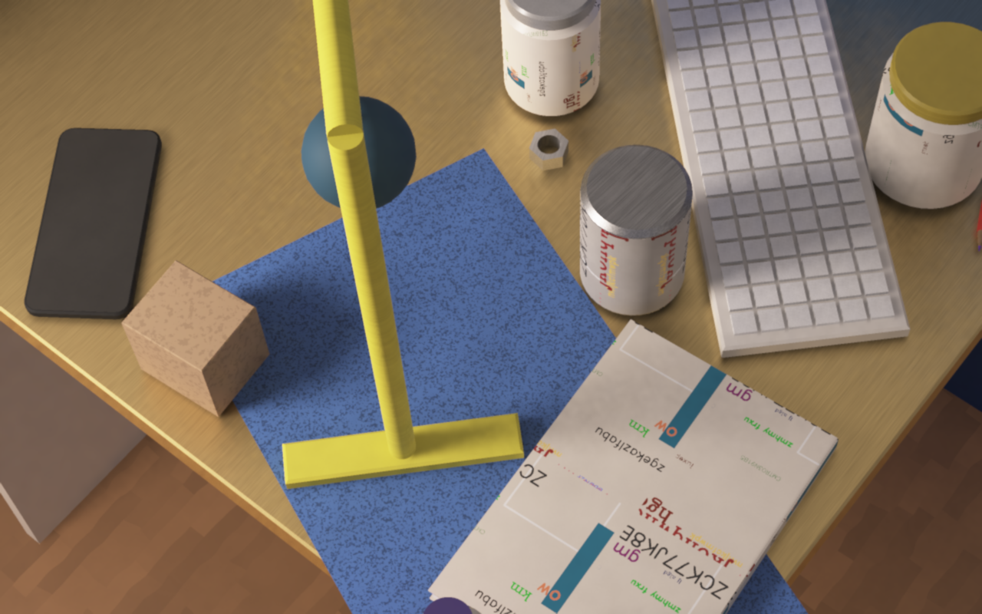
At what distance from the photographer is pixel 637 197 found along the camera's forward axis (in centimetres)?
122.1

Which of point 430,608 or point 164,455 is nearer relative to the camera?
point 430,608

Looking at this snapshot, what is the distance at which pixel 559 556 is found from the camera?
1.20 metres

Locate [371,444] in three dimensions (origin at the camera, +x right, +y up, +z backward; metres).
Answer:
(-0.080, -0.092, -1.247)

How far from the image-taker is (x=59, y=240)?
1343mm

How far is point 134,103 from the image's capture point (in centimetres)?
141.1

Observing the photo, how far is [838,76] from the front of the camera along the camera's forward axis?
1382 mm

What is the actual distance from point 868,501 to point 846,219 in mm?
753

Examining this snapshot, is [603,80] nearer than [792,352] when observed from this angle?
No

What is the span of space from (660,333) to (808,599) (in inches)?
29.42

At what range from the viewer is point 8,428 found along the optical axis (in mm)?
1831

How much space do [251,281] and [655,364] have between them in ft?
0.97

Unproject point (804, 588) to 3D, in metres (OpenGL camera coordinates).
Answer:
(0.330, -0.296, -1.957)

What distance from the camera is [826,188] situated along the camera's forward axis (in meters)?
1.33

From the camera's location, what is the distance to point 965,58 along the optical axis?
49.55 inches

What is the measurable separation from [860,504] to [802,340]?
30.48 inches

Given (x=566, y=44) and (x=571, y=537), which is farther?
(x=566, y=44)
